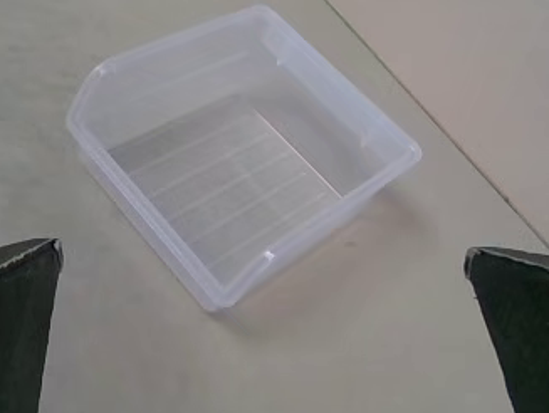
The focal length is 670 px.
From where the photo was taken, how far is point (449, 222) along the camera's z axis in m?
0.33

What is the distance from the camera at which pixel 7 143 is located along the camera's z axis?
10.94 inches

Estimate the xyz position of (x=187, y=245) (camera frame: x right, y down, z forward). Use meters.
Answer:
(-0.036, 0.016, 0.265)

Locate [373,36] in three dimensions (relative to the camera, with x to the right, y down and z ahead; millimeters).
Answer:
(59, -104, 407)

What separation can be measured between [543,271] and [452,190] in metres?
0.26

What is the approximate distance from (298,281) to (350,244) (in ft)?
0.12

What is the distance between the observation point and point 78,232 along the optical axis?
26.3 centimetres

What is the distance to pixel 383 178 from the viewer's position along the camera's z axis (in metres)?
0.31

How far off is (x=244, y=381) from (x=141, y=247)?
6.9cm

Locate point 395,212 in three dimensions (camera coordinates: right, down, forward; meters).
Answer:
(0.057, 0.003, 0.321)

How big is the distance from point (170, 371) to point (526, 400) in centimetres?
16.9

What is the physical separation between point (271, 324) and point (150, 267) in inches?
2.11

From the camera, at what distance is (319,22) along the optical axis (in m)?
0.40

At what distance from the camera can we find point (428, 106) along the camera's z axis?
0.38m

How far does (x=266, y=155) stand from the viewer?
32.1cm

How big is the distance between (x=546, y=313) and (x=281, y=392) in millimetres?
172

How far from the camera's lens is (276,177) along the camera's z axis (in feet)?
1.03

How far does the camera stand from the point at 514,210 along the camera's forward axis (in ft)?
1.16
